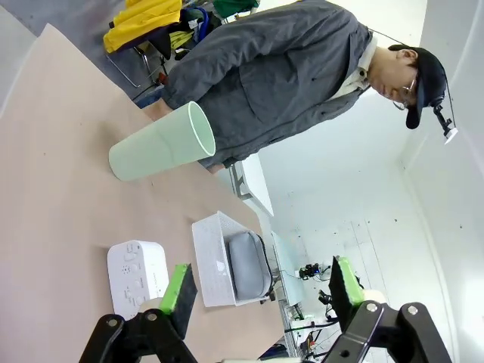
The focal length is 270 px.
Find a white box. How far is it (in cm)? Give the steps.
Pixel: (212, 231)
Edge pixels: (214, 214), (236, 305)
Apparent span = sqrt((236 - 214)^2 + (305 - 214)^2) = 94 px
Real span ≈ 20.2 cm
Distance from the camera = focal length * real span / apparent span = 270 * 20.2 / 94 = 58.0 cm
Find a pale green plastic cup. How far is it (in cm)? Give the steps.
Pixel: (177, 140)
Edge pixels: (152, 123), (168, 169)
Apparent span = sqrt((168 - 152)^2 + (169 - 123)^2) = 49 px
Real span ≈ 7.4 cm
Distance from the camera = focal length * real span / apparent span = 270 * 7.4 / 49 = 40.8 cm
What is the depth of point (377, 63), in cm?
69.9
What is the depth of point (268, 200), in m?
1.840
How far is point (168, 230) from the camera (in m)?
0.522
